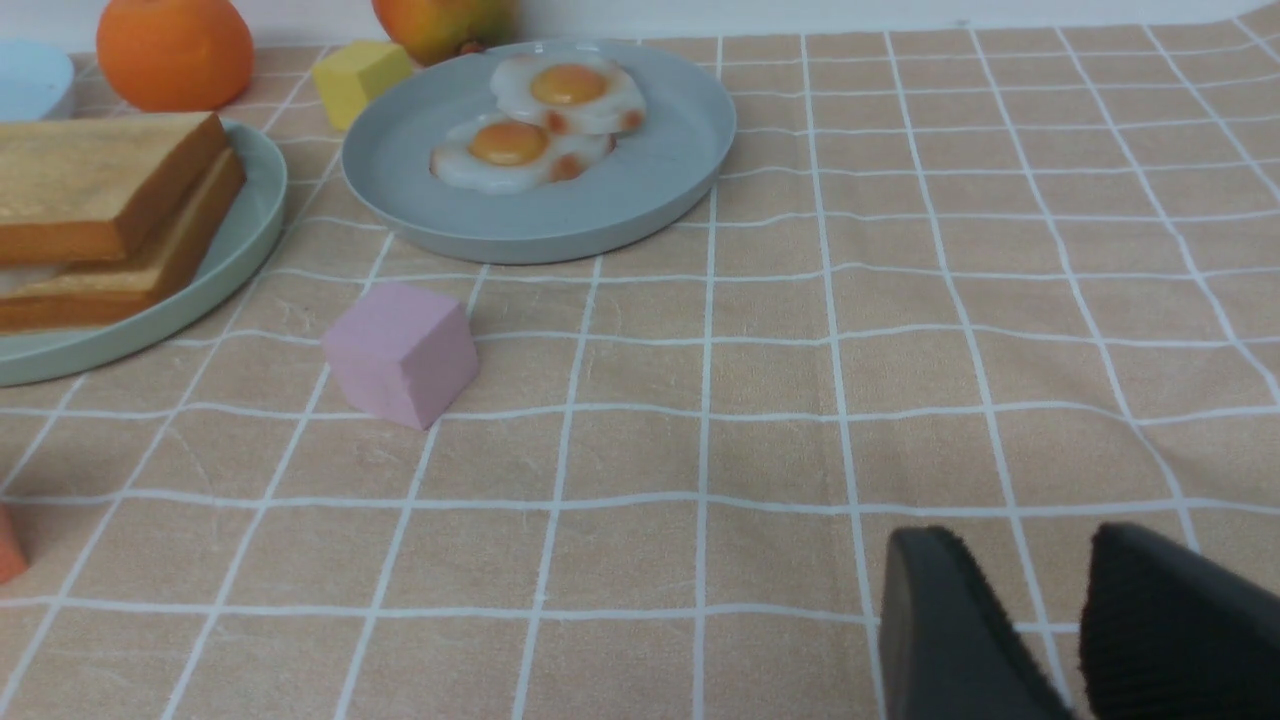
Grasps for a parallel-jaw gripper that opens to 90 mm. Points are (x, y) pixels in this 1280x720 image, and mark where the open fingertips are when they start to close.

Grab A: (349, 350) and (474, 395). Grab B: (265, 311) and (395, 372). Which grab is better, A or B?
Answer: A

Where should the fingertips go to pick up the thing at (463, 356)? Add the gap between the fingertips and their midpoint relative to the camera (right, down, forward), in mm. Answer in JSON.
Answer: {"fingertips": [[301, 395], [515, 351]], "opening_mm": 76, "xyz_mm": [-90, -1, 328]}

